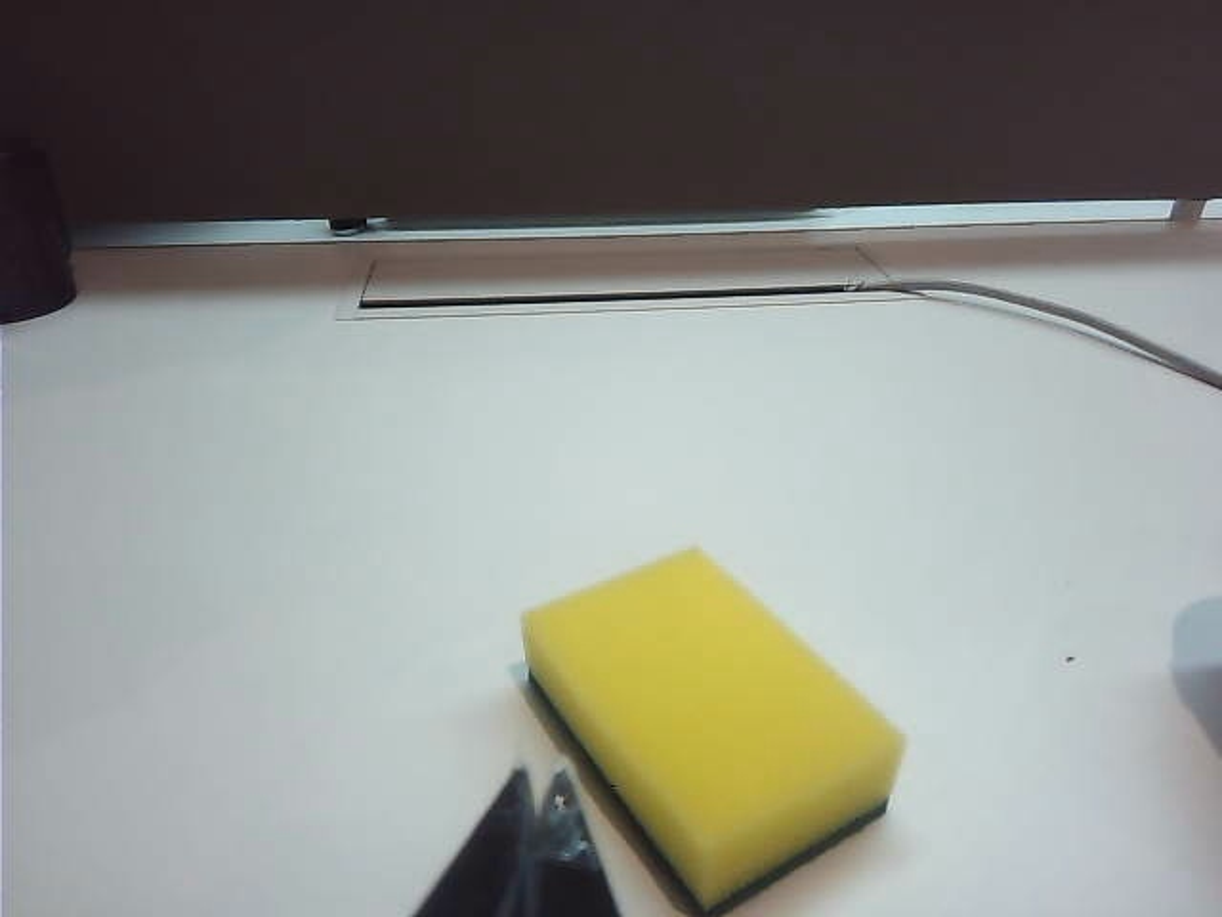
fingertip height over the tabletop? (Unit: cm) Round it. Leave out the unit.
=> 14
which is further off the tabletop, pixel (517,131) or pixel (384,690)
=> pixel (517,131)
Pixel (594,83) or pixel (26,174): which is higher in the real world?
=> pixel (594,83)
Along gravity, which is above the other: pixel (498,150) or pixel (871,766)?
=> pixel (498,150)
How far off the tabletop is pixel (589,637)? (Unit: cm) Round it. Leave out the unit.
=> 3
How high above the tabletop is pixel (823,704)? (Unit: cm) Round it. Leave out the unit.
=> 3
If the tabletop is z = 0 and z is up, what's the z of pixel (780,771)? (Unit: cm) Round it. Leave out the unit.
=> 3
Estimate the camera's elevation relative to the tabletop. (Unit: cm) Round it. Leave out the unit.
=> 23
